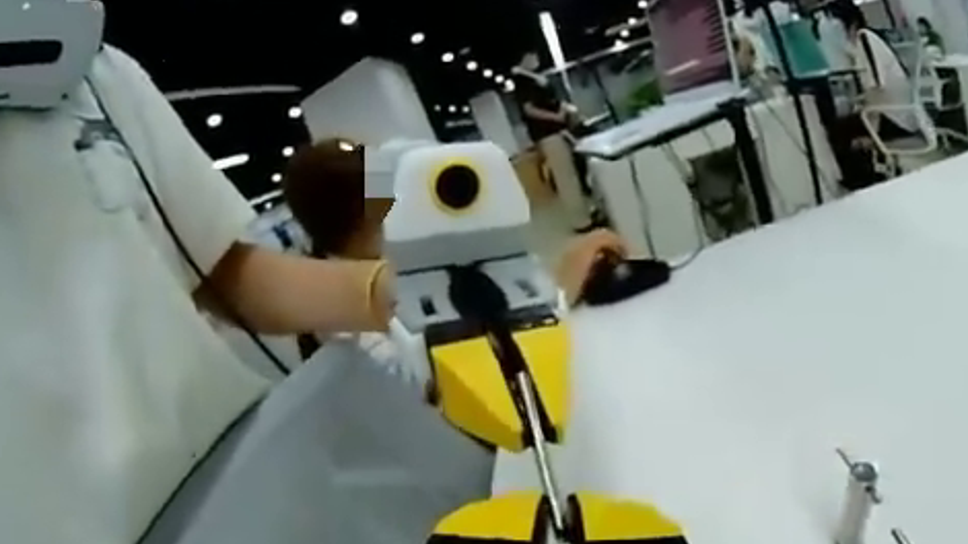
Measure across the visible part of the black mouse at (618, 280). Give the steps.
Actual size: about 10.3 cm
Edge pixels: (585, 280), (666, 280)
Size in pixels = 666 - 585 = 81 px
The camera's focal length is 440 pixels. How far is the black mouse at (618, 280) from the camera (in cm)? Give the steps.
Depth = focal length * actual size / size in pixels = 440 * 10.3 / 81 = 56.0 cm
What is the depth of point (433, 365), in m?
0.148
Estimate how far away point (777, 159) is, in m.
1.771
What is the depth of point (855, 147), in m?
1.717
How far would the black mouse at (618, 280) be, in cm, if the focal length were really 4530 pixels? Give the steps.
Depth = focal length * actual size / size in pixels = 4530 * 10.3 / 81 = 576.0 cm
